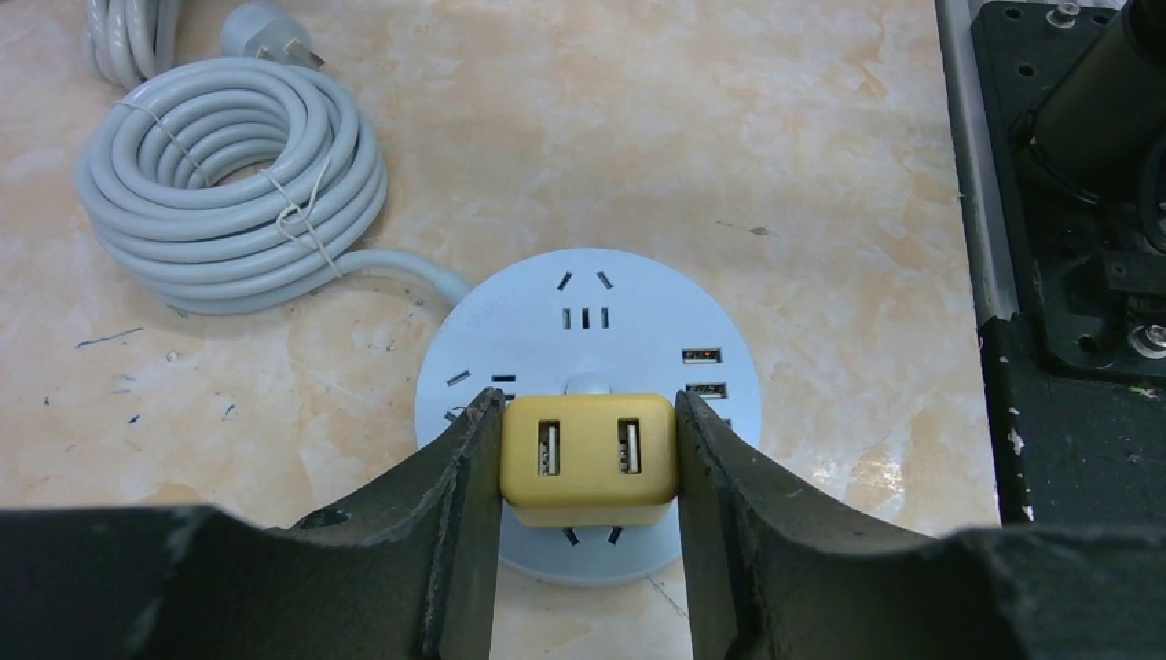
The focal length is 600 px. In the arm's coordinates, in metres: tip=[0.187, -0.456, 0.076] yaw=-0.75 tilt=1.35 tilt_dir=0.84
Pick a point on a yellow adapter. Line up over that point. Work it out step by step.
Yellow adapter: pixel (589, 443)
Spot straight below the gripper: (592, 407)
Offset right in the image ≈ 0.000 m
Offset up in the image ≈ -0.013 m
Image right, in the arm's axes = (cos(yaw), sin(yaw)) = (cos(-0.75), sin(-0.75)) = (0.732, -0.682)
Image up, in the arm's axes = (-sin(yaw), cos(yaw)) = (0.682, 0.732)
Move = offset right × image right + offset up × image up = 0.000 × (0.732, -0.682) + (-0.013) × (0.682, 0.732) = (-0.009, -0.010) m
New position = tip + move = (0.187, -0.456) + (-0.009, -0.010) = (0.178, -0.466) m
Distance to move = √((-0.009)² + (-0.010)²) = 0.013 m
Already lined up (within 0.02 m)? 0.013 < 0.02, so yes
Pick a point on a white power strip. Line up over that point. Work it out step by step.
White power strip: pixel (580, 323)
Spot straight below the gripper: (592, 407)
Offset right in the image ≈ -0.006 m
Offset up in the image ≈ 0.041 m
Image right, in the arm's axes = (cos(yaw), sin(yaw)) = (cos(-0.75), sin(-0.75)) = (0.732, -0.682)
Image up, in the arm's axes = (-sin(yaw), cos(yaw)) = (0.682, 0.732)
Move = offset right × image right + offset up × image up = -0.006 × (0.732, -0.682) + 0.041 × (0.682, 0.732) = (0.024, 0.034) m
New position = tip + move = (0.187, -0.456) + (0.024, 0.034) = (0.211, -0.422) m
Distance to move = √(0.024² + 0.034²) = 0.042 m
Already lined up (within 0.02 m)? 0.042 ≥ 0.02, so no
